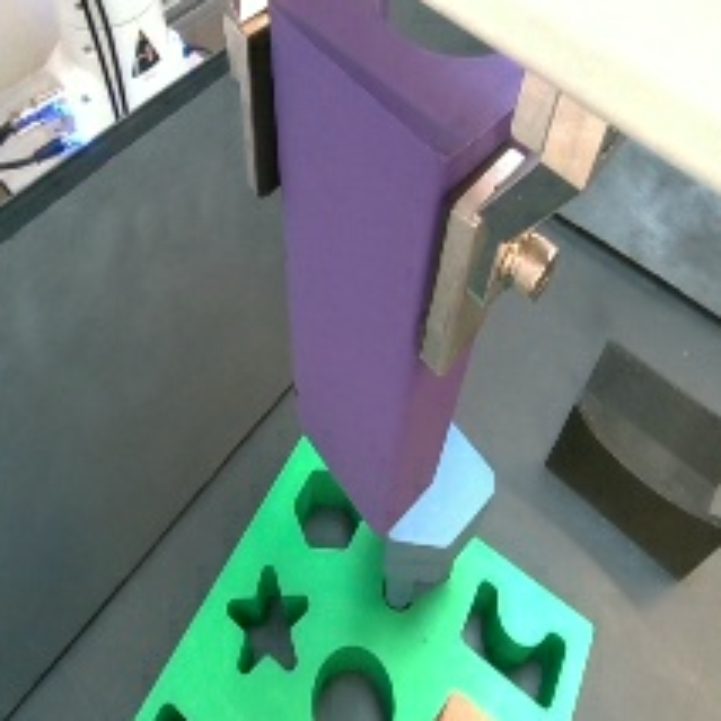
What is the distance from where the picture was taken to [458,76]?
0.416ft

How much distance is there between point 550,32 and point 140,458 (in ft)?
1.341

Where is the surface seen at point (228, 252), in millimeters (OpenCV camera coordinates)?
(-116, -71, 456)

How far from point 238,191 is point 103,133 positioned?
4.78 inches

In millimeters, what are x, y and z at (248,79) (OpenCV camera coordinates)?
(-32, -60, 148)

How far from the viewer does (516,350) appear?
1.760 ft

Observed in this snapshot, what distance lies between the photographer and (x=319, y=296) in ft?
0.645

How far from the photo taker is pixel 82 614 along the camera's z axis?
1.273 feet

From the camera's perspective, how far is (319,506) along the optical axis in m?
0.444

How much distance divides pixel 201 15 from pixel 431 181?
88.4cm

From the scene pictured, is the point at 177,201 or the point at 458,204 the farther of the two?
the point at 177,201

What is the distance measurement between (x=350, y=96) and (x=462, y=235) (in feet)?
0.122

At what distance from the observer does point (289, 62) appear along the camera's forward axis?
0.140 m

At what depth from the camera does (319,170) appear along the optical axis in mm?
157

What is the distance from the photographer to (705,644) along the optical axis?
416 mm

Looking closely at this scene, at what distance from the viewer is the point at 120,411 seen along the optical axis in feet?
1.322

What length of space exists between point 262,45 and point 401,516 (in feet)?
0.574

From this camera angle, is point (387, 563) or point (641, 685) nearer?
point (387, 563)

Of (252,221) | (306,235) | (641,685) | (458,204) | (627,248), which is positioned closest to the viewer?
(458,204)

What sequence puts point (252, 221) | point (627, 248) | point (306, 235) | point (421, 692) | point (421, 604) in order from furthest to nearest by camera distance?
point (627, 248) → point (252, 221) → point (421, 604) → point (421, 692) → point (306, 235)

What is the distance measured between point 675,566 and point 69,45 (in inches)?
26.53

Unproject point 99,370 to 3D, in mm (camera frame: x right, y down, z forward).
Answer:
(-201, 6, 393)

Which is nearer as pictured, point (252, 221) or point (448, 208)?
point (448, 208)
